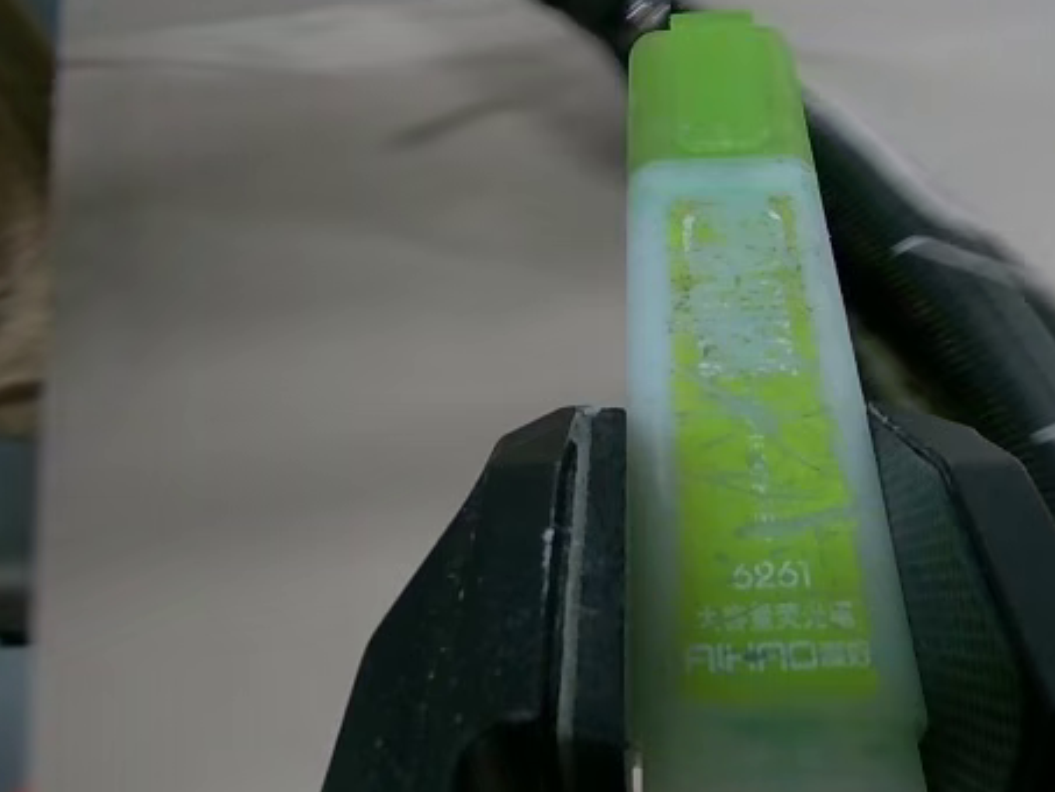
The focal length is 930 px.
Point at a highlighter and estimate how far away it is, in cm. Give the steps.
Pixel: (744, 460)
Edge pixels: (630, 424), (865, 414)
Span in the image = √((865 − 630)² + (424 − 414)²) = 235 px
Real span ≈ 2.2 cm
Depth = focal length × real span / span in the image = 930 × 2.2 / 235 = 8.7 cm
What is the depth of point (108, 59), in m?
0.345
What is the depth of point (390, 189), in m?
0.291
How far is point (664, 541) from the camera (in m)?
0.079
